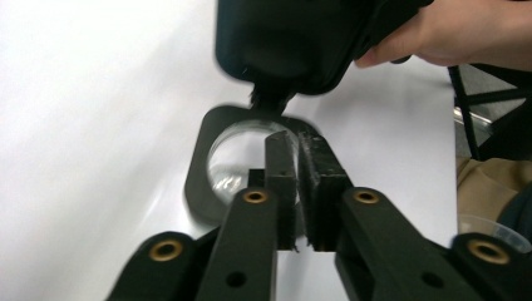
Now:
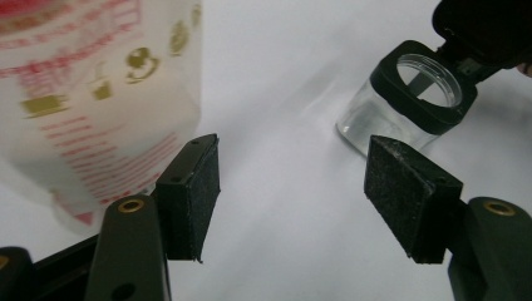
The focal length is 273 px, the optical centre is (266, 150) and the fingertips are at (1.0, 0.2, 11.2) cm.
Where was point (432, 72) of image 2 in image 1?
[263, 131]
